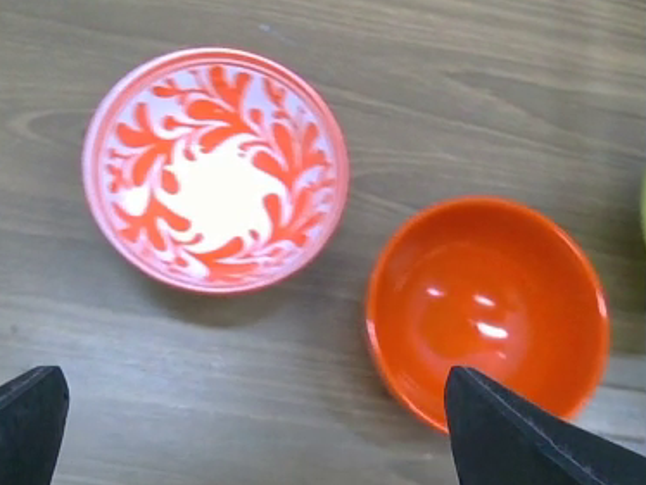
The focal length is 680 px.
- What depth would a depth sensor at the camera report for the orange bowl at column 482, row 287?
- 0.330 meters
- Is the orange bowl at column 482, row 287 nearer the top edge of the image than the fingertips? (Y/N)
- Y
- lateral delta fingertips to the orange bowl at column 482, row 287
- 0.104 meters right
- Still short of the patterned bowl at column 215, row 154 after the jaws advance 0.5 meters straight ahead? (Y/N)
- N
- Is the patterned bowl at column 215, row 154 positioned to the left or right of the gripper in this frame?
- Left
